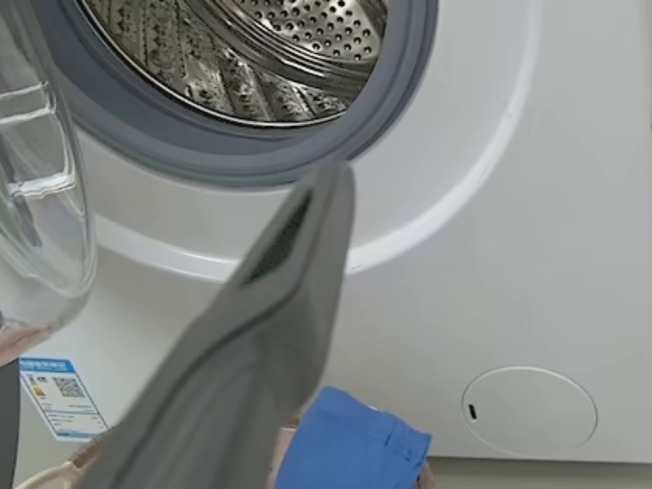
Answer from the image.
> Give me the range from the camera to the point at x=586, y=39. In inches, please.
17.3 in
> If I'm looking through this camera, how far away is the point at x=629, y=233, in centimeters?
51.3 cm
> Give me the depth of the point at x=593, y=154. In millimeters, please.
484 mm
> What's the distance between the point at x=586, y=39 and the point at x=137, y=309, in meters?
0.453 m
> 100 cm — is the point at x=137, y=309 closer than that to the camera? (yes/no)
Yes
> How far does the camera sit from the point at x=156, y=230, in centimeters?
67.6 cm
